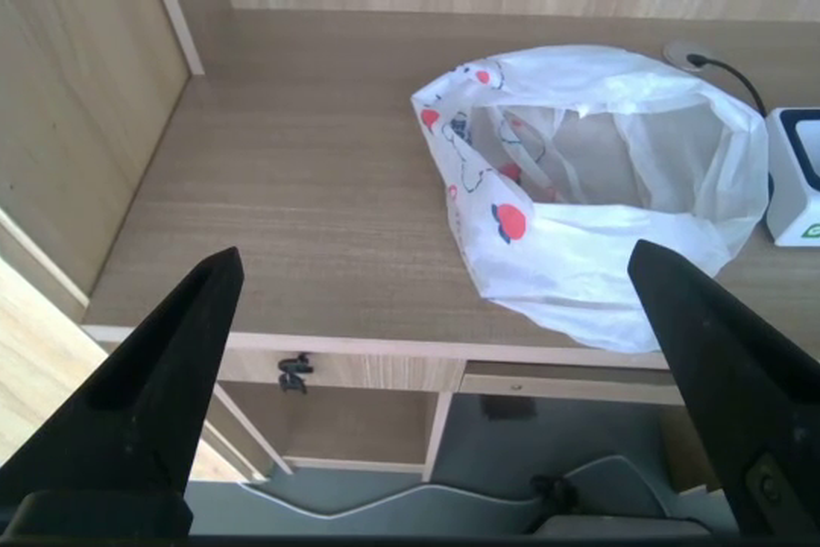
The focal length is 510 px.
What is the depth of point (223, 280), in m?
0.117
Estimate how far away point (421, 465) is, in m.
0.911
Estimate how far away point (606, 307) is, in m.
0.352
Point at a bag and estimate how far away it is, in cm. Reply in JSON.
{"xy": [585, 183], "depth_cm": 48.2}
